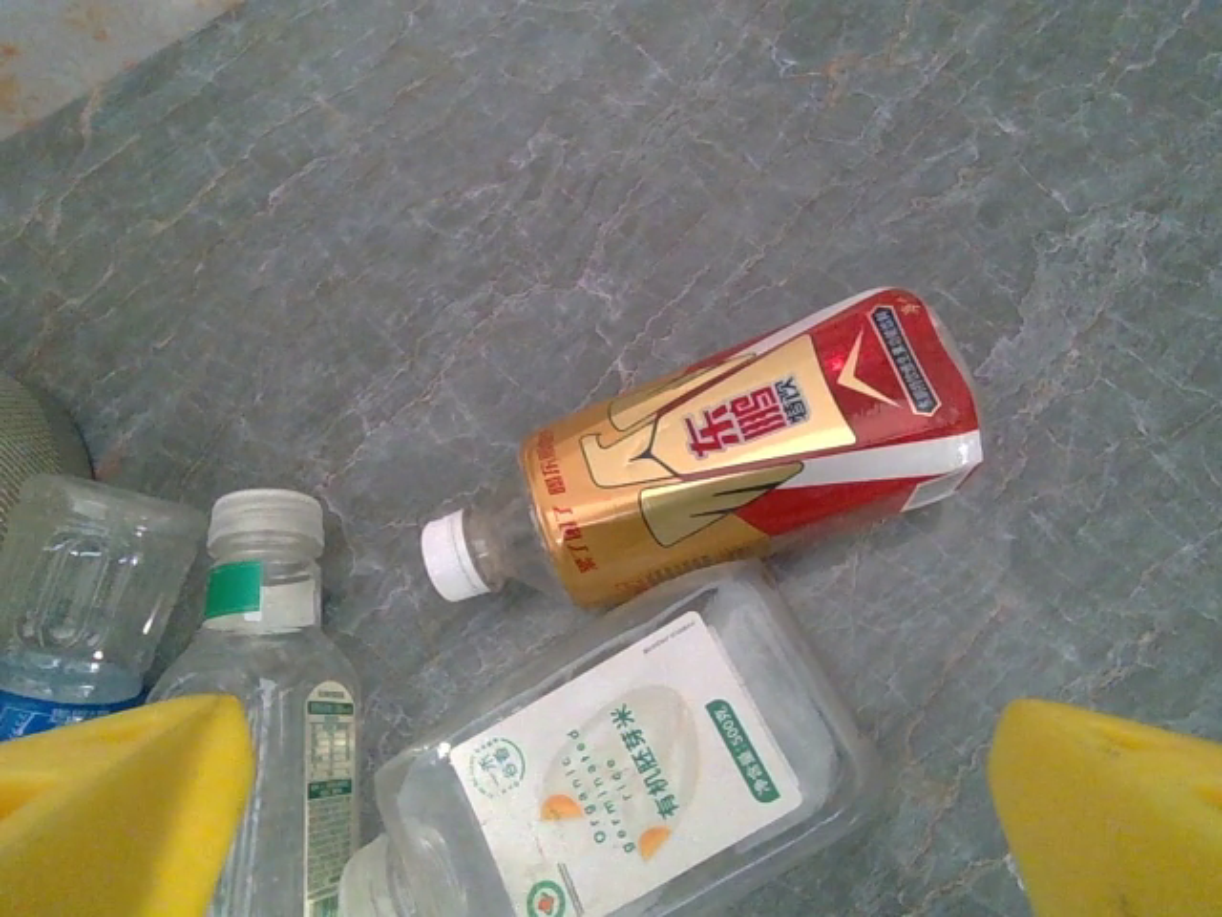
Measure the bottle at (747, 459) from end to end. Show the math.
Physical span ≈ 18.0 cm
Opposite edges: (439, 589), (962, 370)
Span in pixels = √((962 - 439)² + (589 - 370)²) = 567 px
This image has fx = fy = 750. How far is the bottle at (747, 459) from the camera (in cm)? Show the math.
Distance = focal length · physical span / span in pixels = 750 · 18.0 / 567 = 23.8 cm
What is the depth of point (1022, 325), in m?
0.29
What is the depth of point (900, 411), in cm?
21.8
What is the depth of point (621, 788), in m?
0.21
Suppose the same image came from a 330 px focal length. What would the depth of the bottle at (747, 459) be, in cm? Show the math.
Distance = focal length · physical span / span in pixels = 330 · 18.0 / 567 = 10.5 cm
